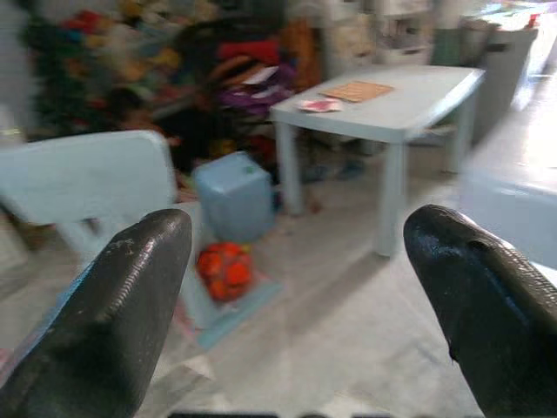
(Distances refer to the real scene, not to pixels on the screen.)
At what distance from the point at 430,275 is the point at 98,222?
86.1cm

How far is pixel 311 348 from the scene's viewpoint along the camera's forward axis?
3.142ft

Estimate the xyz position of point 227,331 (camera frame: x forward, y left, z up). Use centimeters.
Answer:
(103.3, 15.5, -35.8)

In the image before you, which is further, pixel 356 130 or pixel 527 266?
pixel 356 130

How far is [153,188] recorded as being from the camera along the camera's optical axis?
0.767 meters

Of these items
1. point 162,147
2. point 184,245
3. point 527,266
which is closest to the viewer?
point 527,266

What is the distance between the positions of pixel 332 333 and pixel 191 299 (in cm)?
40.1

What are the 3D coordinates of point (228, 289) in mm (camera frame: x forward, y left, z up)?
(1047, 154, -239)

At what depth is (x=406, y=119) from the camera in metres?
1.023

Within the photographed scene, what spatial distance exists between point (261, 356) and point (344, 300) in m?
0.298

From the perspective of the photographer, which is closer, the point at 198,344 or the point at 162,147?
the point at 162,147

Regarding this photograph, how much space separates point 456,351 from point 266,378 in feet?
3.037

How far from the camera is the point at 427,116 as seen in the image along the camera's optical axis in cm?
105.5

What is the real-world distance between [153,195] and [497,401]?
2.560ft

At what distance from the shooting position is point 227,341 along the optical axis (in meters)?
1.004

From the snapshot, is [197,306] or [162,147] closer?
[162,147]

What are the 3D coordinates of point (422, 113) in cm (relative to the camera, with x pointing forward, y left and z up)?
(105.1, -42.3, 28.3)

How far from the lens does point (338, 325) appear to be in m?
1.009

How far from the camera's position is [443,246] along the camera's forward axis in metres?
0.082

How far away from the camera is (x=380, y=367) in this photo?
899mm

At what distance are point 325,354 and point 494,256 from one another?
37.53 inches

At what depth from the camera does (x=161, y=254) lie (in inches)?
3.06

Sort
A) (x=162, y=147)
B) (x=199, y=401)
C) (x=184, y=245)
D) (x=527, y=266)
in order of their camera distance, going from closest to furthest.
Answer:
1. (x=527, y=266)
2. (x=184, y=245)
3. (x=162, y=147)
4. (x=199, y=401)
